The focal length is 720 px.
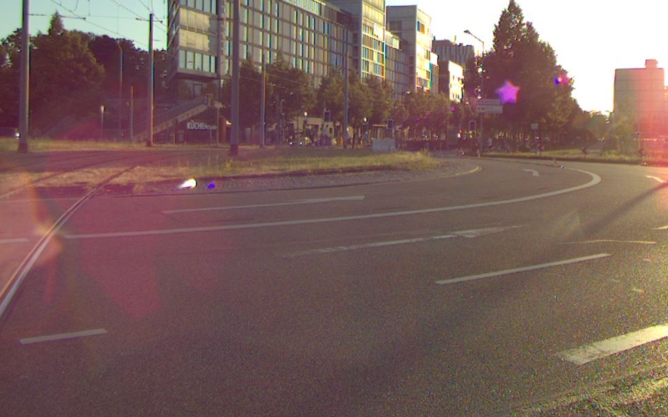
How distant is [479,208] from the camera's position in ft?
42.4

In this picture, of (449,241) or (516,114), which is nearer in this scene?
(449,241)

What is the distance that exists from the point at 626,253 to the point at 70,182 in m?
11.3

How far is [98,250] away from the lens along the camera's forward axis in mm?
8225

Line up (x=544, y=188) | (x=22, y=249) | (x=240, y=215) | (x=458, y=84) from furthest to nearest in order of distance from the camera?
(x=458, y=84), (x=544, y=188), (x=240, y=215), (x=22, y=249)

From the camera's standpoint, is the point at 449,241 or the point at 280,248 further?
the point at 449,241

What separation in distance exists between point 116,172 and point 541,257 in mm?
12563

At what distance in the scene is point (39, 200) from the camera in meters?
12.5

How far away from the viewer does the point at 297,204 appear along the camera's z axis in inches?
512

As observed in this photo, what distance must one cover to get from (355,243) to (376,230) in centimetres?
113

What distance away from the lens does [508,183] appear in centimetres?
1832

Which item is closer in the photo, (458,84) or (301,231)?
(301,231)

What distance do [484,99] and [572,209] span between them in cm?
5022

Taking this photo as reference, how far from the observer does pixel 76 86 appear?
72.2 meters

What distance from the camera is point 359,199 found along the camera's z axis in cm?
1390

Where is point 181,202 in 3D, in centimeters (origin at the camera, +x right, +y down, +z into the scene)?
(-267, -12, 1294)

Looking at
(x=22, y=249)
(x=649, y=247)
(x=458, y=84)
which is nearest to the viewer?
(x=22, y=249)

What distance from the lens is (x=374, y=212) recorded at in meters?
11.9

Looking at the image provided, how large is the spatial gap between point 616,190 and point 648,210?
14.9ft

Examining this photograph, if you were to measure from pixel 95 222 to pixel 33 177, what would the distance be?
255 inches

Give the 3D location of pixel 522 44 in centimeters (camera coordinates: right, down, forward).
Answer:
(1866, -1547, 6856)

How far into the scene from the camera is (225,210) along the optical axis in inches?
461

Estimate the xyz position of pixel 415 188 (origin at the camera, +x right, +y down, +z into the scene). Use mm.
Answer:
(1917, -473, 16696)
